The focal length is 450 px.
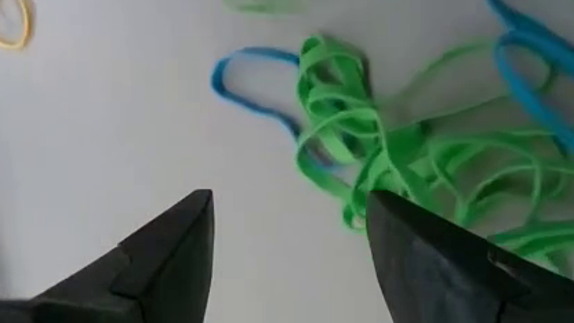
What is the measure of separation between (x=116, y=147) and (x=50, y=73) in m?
0.075

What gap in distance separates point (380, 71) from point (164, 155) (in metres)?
0.120

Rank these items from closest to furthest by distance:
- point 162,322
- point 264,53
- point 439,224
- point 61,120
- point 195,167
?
point 162,322
point 439,224
point 264,53
point 195,167
point 61,120

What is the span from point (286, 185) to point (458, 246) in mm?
119

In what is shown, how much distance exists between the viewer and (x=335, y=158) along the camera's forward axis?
172 millimetres

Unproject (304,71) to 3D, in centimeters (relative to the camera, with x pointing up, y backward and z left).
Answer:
(3.4, -16.6, -0.6)

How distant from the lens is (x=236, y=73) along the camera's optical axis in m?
0.195

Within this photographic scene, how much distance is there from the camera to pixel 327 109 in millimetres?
168

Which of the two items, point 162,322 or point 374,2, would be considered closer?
point 162,322

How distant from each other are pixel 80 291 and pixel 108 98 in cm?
20.5

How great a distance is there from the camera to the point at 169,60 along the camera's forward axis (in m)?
0.214

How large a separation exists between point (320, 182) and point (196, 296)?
0.098 meters

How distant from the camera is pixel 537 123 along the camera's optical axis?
0.462 ft

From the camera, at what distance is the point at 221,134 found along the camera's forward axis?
206mm

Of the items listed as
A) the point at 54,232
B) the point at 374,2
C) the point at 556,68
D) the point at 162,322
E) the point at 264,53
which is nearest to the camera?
the point at 162,322

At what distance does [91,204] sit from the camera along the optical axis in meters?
0.267

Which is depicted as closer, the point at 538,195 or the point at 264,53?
the point at 538,195

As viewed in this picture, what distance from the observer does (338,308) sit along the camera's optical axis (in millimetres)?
190

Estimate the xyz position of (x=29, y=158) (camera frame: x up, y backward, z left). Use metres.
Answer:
(0.002, -0.297, 0.180)

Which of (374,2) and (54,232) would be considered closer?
(374,2)

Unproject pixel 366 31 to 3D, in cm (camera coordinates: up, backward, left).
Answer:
(4.7, -16.2, -2.8)

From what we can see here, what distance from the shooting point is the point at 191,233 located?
8.1 cm

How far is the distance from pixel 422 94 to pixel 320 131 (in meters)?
0.039
